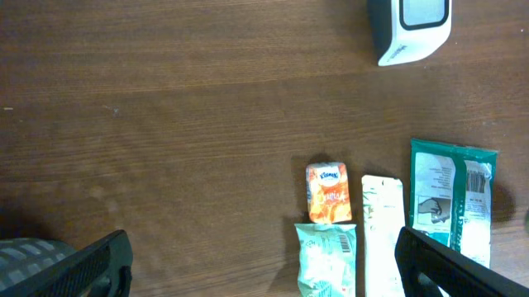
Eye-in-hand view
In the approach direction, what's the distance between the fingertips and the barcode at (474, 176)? Approximately 26.5 centimeters
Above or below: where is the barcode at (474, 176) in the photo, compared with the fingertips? Above
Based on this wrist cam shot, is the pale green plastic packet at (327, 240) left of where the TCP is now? No
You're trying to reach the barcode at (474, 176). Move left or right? Right
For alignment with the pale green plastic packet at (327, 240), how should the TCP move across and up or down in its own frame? Right 8.0 centimeters, down 18.5 centimeters
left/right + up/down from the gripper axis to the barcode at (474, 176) Right 31.0 centimeters, down 13.8 centimeters
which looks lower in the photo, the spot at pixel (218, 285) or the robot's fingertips The spot at pixel (218, 285)
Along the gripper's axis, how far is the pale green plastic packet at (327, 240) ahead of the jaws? Approximately 18.7 centimeters
